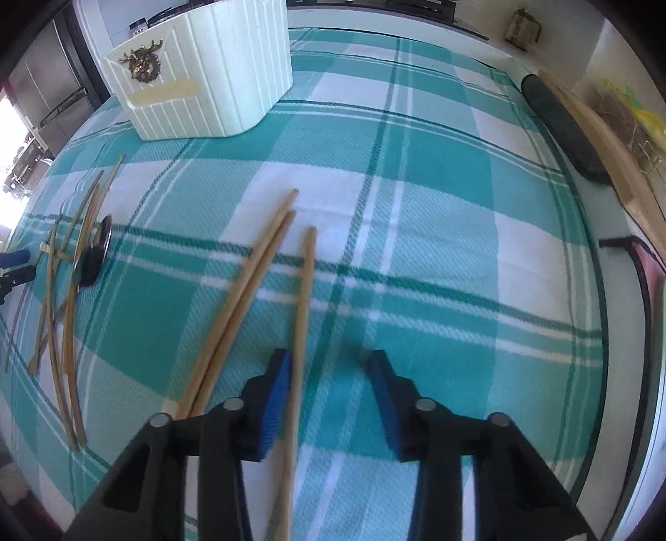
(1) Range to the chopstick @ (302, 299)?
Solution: Its depth is about 133 millimetres.
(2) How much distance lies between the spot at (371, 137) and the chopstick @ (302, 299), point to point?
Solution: Roughly 143 millimetres in a straight line.
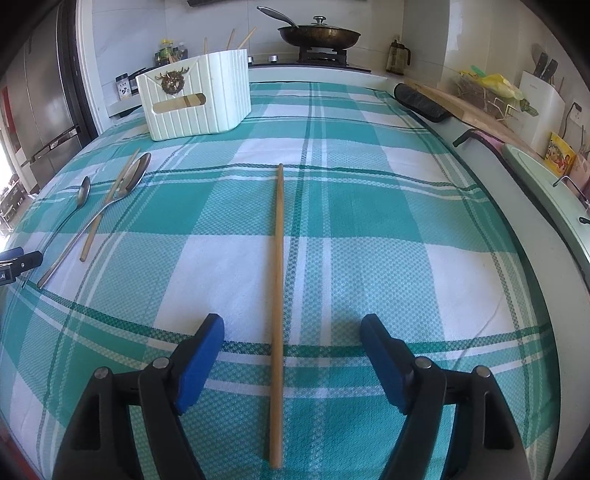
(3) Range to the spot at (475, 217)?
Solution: Its depth is about 169 millimetres.
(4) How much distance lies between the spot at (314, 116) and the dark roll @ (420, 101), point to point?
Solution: Roughly 220 millimetres in a straight line.
